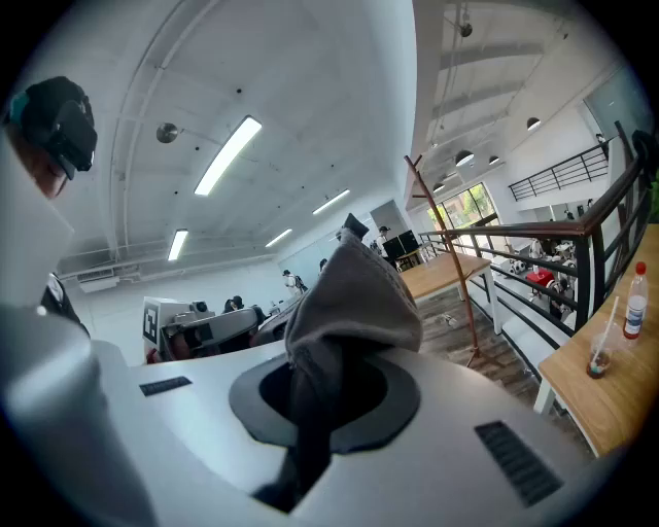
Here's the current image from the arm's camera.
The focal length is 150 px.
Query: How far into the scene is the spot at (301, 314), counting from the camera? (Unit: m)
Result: Looks like 0.080 m.
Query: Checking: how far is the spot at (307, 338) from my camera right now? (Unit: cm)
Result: The camera is 7.6 cm from the spot at (307, 338).
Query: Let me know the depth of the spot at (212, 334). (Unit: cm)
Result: It's roughly 14.8 cm from the lens.
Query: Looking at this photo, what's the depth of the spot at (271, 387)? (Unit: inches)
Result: It's roughly 2.5 in from the lens.
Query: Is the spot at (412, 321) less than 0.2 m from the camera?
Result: yes
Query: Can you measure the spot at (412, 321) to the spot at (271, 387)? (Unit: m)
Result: About 0.094 m apart.
